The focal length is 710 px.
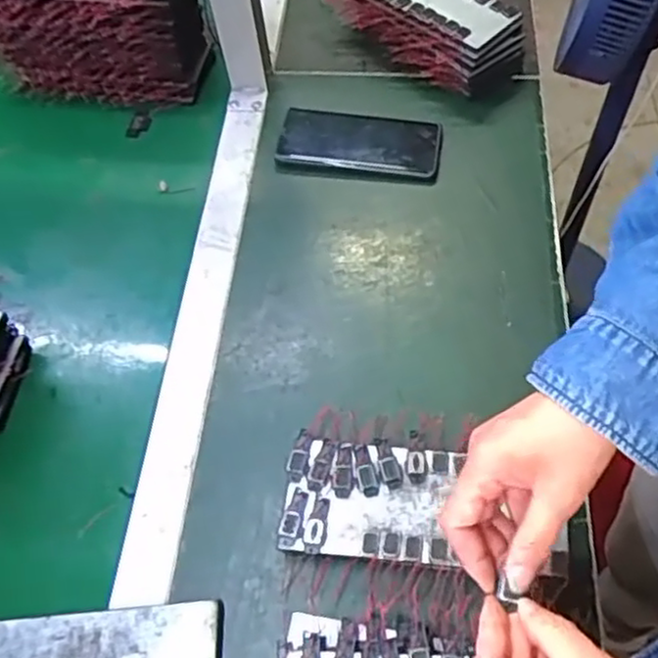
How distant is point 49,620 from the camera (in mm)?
517

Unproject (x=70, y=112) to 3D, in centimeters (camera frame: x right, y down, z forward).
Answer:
(-27.1, -23.0, 76.6)

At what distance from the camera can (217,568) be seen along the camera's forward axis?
0.530m

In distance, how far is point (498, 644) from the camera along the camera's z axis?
368 millimetres

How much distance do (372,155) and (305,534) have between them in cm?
37.3

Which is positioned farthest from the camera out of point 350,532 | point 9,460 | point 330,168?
point 330,168

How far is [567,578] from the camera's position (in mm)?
478

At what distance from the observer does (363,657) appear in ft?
1.499

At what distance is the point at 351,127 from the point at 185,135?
0.589 feet

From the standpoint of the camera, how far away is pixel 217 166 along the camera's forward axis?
71.2cm

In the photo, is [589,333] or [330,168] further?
[330,168]

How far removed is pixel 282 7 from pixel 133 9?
23.0 cm

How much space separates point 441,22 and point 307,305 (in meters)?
0.335

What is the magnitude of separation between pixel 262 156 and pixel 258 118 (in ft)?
0.183

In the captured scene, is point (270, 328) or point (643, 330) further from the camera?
point (270, 328)

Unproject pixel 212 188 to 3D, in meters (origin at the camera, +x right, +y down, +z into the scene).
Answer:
(-0.112, -0.137, 0.696)

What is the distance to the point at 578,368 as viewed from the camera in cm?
37.9

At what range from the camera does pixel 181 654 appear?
495 millimetres

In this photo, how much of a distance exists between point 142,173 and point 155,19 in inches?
5.91

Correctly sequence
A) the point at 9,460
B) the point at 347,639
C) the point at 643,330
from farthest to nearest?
the point at 9,460 > the point at 347,639 > the point at 643,330

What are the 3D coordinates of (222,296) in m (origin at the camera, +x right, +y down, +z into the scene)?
(-0.094, -0.030, 0.644)

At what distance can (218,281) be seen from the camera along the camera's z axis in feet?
2.136

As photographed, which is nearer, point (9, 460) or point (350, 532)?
point (350, 532)
